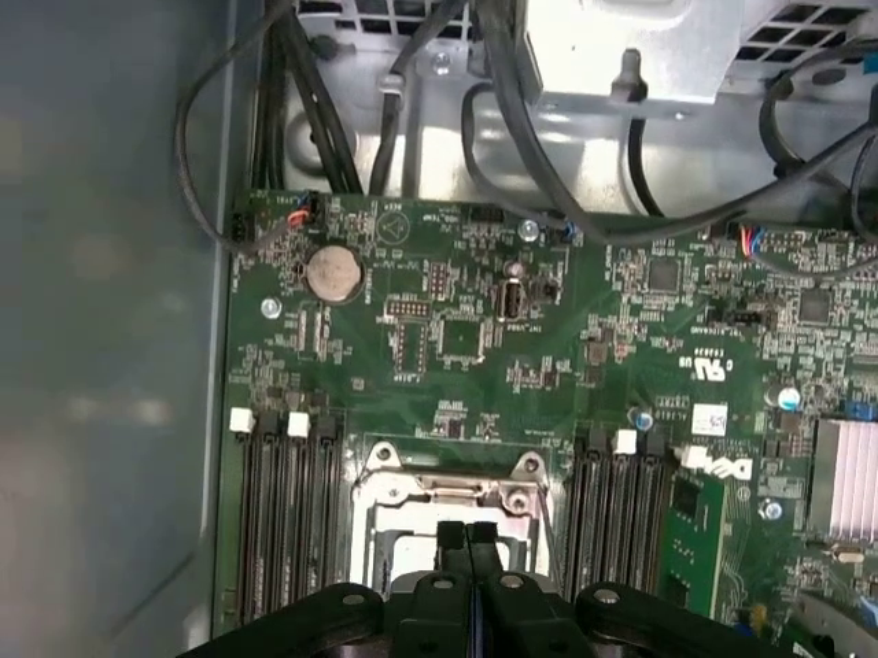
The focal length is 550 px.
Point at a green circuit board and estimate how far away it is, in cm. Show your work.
Location: (476, 346)
Endpoints: (226, 382), (815, 437)
Apparent size = √((815 - 226)² + (437 - 382)²) = 592 px
Actual size ≈ 22.5 cm
Distance = focal length × actual size / apparent size = 550 × 22.5 / 592 = 20.9 cm
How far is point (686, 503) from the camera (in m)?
0.187
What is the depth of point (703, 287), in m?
0.203
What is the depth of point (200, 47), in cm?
17.3
